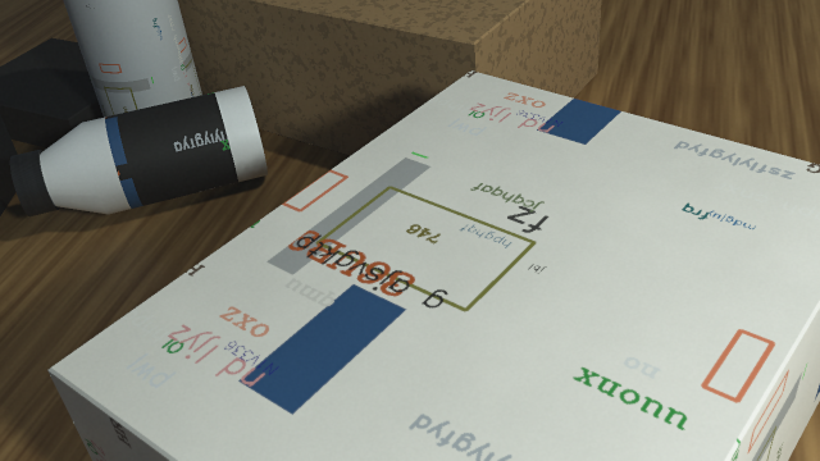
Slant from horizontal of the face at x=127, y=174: 76 degrees
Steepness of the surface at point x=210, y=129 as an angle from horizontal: 47 degrees
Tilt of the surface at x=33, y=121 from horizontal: 90 degrees
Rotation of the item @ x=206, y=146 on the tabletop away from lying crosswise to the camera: 18 degrees
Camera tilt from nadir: 53 degrees
